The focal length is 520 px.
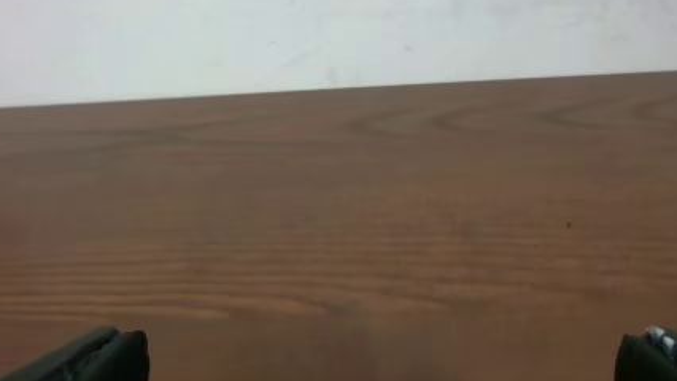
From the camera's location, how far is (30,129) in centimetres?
60.5

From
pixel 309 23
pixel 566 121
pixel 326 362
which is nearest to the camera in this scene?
pixel 326 362

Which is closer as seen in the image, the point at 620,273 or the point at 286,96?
the point at 620,273

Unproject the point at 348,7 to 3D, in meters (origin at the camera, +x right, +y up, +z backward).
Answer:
(0.012, 0.202, -0.563)

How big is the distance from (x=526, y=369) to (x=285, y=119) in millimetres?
370

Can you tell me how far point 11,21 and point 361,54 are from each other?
396mm

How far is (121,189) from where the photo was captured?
1.558 feet

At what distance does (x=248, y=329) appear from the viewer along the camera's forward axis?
0.322 metres

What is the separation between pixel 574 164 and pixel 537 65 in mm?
195

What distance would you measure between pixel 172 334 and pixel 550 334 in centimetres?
22.5

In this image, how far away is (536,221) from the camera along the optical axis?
0.374 meters

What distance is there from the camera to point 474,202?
1.316 ft

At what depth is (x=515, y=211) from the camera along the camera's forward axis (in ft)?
1.266

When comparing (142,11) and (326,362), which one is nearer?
(326,362)

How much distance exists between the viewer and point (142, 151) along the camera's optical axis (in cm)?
53.3

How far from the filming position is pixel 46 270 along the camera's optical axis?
390mm

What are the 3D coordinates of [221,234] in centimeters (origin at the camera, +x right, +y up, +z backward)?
(-8.8, -3.3, -40.5)

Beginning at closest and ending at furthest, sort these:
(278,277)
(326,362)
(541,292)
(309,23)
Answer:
(326,362) < (541,292) < (278,277) < (309,23)

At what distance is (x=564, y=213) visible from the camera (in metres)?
0.377

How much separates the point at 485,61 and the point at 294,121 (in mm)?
230

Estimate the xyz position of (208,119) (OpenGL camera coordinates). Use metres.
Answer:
(-0.140, 0.078, -0.578)

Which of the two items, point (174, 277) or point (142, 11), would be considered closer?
point (174, 277)

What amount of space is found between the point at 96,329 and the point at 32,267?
90 millimetres
